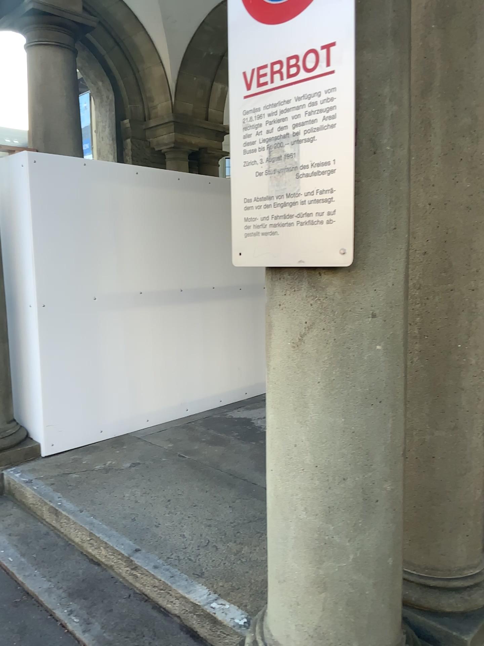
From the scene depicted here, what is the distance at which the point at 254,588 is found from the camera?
2281 millimetres

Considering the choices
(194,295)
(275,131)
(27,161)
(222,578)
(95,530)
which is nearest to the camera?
(275,131)

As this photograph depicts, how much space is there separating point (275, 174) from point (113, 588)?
2095 mm

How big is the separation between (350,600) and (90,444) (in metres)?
2.91

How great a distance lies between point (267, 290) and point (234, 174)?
35 centimetres

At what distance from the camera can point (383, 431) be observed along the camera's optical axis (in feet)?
4.76

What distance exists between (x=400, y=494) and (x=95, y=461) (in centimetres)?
231

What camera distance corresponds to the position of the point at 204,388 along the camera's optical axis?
16.0ft

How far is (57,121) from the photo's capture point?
3822mm

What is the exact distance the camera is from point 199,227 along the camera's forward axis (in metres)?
4.72

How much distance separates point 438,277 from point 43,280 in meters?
2.77

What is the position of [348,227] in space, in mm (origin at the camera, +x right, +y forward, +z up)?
(263, 1318, 219)

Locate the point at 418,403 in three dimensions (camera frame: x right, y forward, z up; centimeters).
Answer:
(66, 198, -32)

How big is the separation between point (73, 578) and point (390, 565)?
1.74m

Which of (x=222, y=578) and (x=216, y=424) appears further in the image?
(x=216, y=424)

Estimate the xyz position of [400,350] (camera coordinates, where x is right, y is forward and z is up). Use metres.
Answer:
(0.45, 1.50, -0.10)

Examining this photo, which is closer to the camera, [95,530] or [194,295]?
[95,530]

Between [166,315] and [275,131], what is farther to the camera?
[166,315]

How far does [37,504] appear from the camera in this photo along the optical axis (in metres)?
3.15

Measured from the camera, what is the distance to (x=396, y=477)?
148cm

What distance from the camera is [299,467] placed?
149 cm

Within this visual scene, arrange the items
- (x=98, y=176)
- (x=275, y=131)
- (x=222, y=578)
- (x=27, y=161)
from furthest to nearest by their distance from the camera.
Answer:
1. (x=98, y=176)
2. (x=27, y=161)
3. (x=222, y=578)
4. (x=275, y=131)

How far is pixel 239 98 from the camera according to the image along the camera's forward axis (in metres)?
1.49
